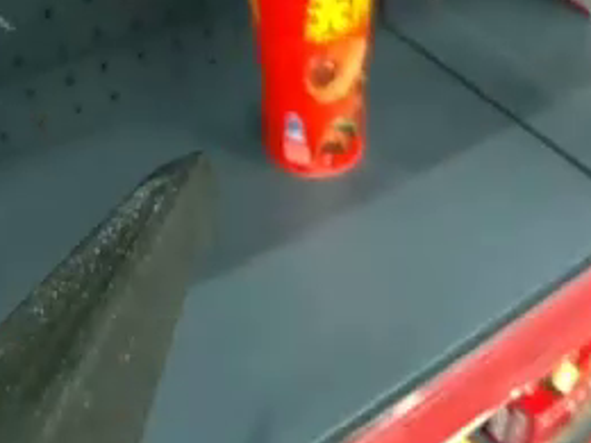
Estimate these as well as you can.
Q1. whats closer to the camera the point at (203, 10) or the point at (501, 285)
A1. It's the point at (501, 285).

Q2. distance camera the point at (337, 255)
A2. 0.454 m, roughly.

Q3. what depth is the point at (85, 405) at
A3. Depth: 0.087 m.

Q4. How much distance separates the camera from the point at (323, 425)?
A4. 0.375 m, roughly.

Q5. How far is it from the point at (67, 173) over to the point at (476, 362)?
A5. Best guess: 0.284 m.

